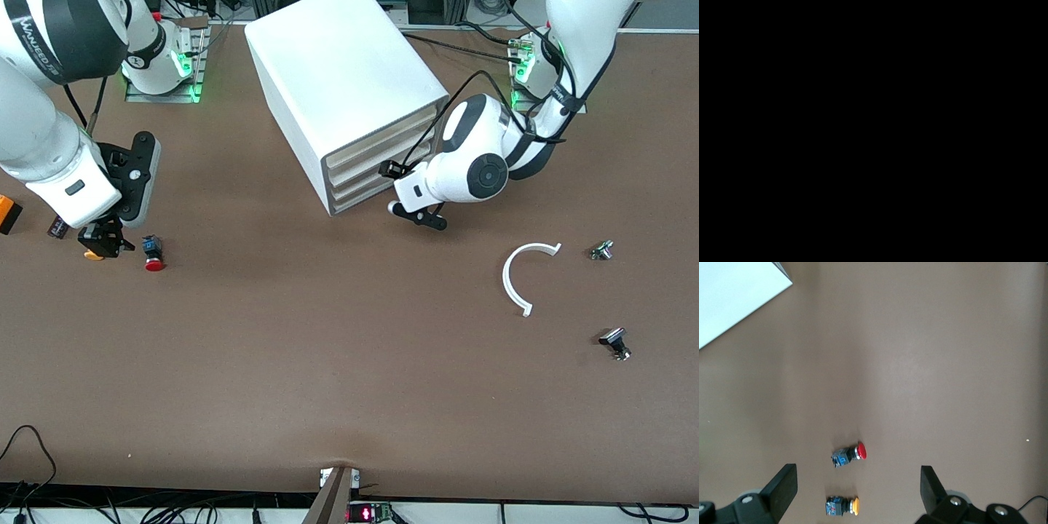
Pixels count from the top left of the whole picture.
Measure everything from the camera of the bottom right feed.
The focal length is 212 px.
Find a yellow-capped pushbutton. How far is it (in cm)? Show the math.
Pixel: (842, 506)
Edge pixels: (825, 506), (858, 506)
Span in pixels = 858 - 825 = 33 px
True span: about 8.3 cm
Depth = focal length * true span / span in pixels = 212 * 8.3 / 33 = 53.3 cm
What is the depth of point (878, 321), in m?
0.486
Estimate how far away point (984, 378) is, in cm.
49.3
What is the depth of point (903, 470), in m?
0.529
